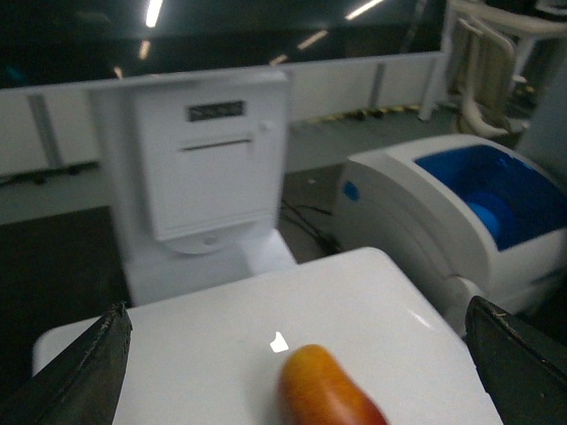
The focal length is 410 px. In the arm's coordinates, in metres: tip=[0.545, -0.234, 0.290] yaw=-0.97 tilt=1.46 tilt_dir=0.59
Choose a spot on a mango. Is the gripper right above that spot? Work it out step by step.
Mango: pixel (336, 411)
Where the gripper would land: below the picture
Gap right in the picture ≈ 0.050 m
Gap up in the picture ≈ 0.068 m
Picture right, in the arm's axes = (cos(yaw), sin(yaw)) = (cos(-0.97), sin(-0.97)) = (0.565, -0.825)
Picture up, in the arm's axes = (-sin(yaw), cos(yaw)) = (0.825, 0.565)
Move = gap right × picture right + gap up × picture up = 0.050 × (0.565, -0.825) + 0.068 × (0.825, 0.565) = (0.084, -0.003) m
New position = tip + move = (0.545, -0.234) + (0.084, -0.003) = (0.629, -0.237) m
Length of the move = √(0.084² + (-0.003)²) = 0.084 m
Lined up (within 0.02 m)? 0.084 ≥ 0.02, so no
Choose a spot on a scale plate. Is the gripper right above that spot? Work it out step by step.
Scale plate: pixel (188, 383)
Where the gripper would land: below the picture
Gap right in the picture ≈ -0.050 m
Gap up in the picture ≈ 0.114 m
Picture right, in the arm's axes = (cos(yaw), sin(yaw)) = (cos(-0.97), sin(-0.97)) = (0.565, -0.825)
Picture up, in the arm's axes = (-sin(yaw), cos(yaw)) = (0.825, 0.565)
Move = gap right × picture right + gap up × picture up = -0.050 × (0.565, -0.825) + 0.114 × (0.825, 0.565) = (0.066, 0.106) m
New position = tip + move = (0.545, -0.234) + (0.066, 0.106) = (0.611, -0.128) m
Length of the move = √(0.066² + 0.106²) = 0.125 m
Lined up (within 0.02 m)? 0.125 ≥ 0.02, so no
